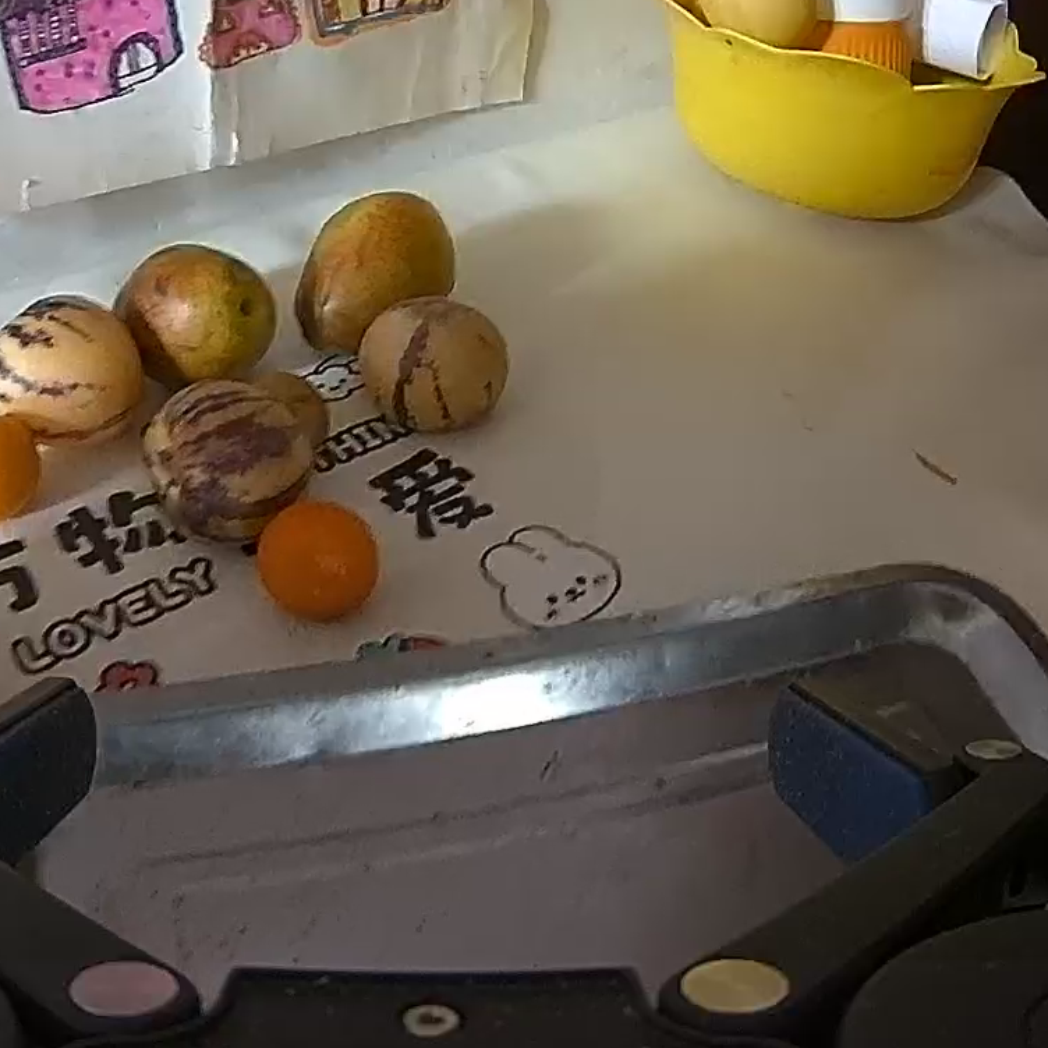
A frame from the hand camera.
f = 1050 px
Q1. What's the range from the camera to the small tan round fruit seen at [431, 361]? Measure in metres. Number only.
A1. 0.343

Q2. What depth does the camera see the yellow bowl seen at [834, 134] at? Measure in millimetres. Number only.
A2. 450

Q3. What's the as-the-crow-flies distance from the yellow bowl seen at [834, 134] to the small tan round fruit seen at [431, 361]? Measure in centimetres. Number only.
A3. 24.7

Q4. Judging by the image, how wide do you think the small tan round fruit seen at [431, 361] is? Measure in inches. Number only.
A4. 2.0

